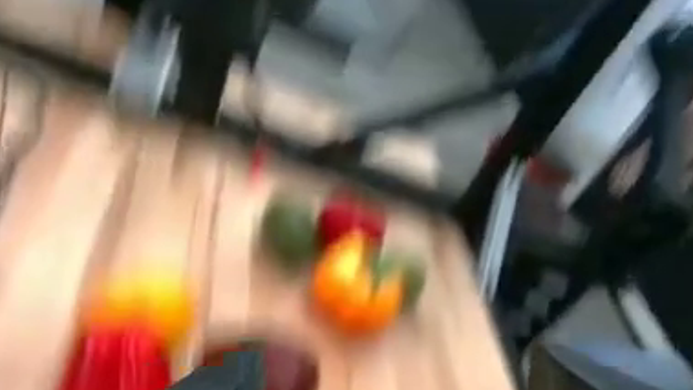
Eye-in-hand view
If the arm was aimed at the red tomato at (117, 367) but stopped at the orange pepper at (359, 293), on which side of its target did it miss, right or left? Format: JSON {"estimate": "right"}
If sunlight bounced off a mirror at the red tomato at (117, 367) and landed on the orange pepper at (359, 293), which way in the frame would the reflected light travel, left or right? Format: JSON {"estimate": "right"}
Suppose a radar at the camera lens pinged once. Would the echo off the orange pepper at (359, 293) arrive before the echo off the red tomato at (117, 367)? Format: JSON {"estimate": "no"}
